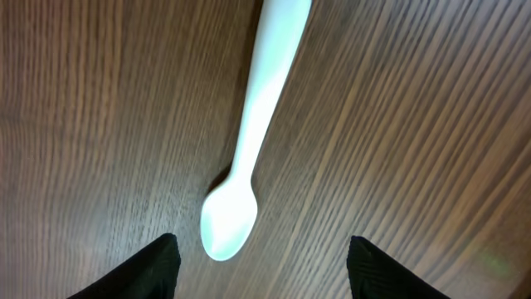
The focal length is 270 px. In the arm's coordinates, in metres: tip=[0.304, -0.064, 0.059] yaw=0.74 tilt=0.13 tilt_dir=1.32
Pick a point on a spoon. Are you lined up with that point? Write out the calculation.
Spoon: pixel (229, 210)
Spot straight below the gripper: (252, 174)
Error right in the picture ≈ -0.013 m
Error up in the picture ≈ -0.025 m
Picture right, in the arm's axes = (cos(yaw), sin(yaw)) = (cos(0.74), sin(0.74)) = (0.738, 0.674)
Picture up, in the arm's axes = (-sin(yaw), cos(yaw)) = (-0.674, 0.738)
Move = error right × picture right + error up × picture up = -0.013 × (0.738, 0.674) + (-0.025) × (-0.674, 0.738) = (0.007, -0.027) m
New position = tip + move = (0.304, -0.064) + (0.007, -0.027) = (0.311, -0.091) m
Distance to move = √(0.007² + (-0.027)²) = 0.028 m
Lined up (within 0.02 m)? 0.028 ≥ 0.02, so no
